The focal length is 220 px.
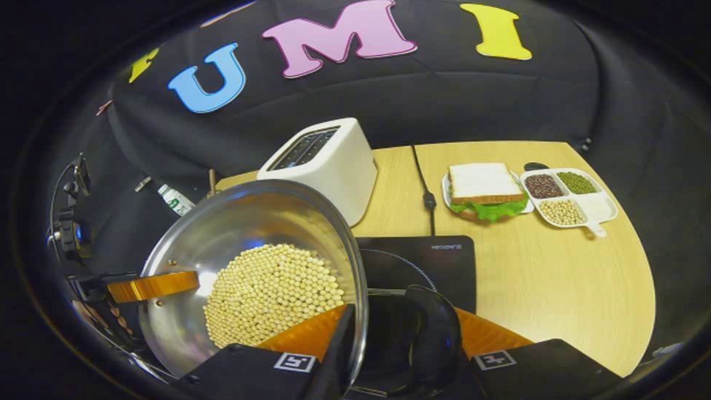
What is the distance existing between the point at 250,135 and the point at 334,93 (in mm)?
322

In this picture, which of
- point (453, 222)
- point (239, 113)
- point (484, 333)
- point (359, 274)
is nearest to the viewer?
point (484, 333)

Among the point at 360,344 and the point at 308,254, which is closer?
the point at 360,344

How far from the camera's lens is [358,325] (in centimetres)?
9.5

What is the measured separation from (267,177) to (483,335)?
0.296 meters

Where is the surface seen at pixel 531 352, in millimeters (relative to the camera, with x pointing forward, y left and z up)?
(41, -65, -64)

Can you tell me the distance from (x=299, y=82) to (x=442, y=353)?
24.16 inches

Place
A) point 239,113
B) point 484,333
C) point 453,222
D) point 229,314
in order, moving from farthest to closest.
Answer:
point 239,113 → point 453,222 → point 229,314 → point 484,333

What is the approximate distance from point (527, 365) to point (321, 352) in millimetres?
86

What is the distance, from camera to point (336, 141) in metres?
0.294

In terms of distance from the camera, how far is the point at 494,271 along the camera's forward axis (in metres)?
0.212

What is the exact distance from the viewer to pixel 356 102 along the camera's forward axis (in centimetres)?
50.0

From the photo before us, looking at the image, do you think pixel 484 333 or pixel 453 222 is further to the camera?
pixel 453 222

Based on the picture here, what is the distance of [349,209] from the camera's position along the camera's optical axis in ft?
1.038

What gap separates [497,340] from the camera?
0.064 m

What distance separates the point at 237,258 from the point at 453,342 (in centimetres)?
24.0

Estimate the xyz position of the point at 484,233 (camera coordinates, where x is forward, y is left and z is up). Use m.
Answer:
(0.260, -0.174, -0.048)

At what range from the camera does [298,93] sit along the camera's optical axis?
19.49 inches

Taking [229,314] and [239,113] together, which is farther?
[239,113]

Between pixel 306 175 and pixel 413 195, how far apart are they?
186mm

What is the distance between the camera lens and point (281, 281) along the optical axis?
0.189m

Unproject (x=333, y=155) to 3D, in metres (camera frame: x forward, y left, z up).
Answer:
(0.271, 0.029, 0.064)

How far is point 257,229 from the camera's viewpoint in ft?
0.741
